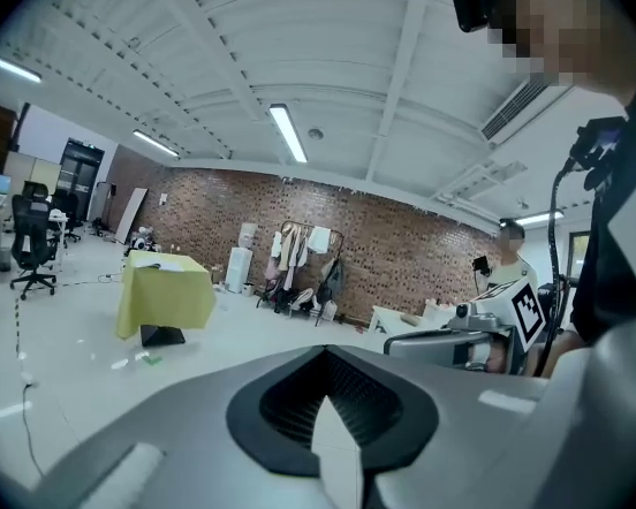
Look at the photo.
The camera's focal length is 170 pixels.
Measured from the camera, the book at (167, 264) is four feet away.
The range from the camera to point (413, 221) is ten feet.
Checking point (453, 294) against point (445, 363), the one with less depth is point (445, 363).
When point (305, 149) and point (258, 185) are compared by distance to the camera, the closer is point (305, 149).
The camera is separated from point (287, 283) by nine feet.
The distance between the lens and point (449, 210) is nine feet.
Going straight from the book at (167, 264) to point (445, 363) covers five feet.
